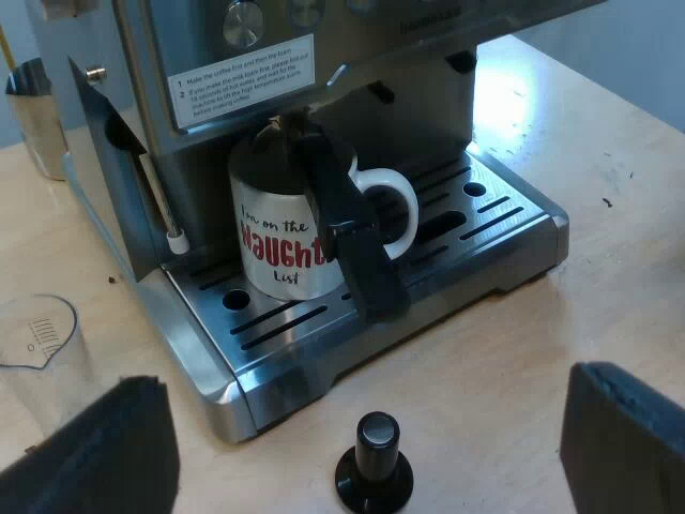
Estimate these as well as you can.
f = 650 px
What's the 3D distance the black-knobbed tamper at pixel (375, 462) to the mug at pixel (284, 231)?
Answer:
0.147 m
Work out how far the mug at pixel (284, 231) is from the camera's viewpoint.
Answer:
0.398 m
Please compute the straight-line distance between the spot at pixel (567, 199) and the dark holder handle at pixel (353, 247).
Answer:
0.392 m
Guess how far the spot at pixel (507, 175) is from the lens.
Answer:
0.556 m
